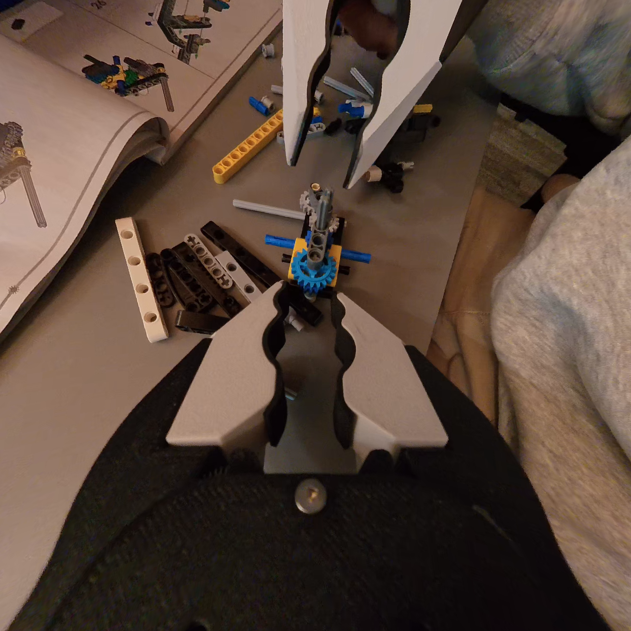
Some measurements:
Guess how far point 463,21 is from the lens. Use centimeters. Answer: About 11.3 cm.
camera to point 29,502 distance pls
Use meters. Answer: About 0.109 m.
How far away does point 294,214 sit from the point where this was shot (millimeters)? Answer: About 166 mm.
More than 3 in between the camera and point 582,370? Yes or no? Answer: Yes.
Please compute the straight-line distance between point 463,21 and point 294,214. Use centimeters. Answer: About 11.2 cm.
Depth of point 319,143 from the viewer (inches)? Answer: About 7.7 in.
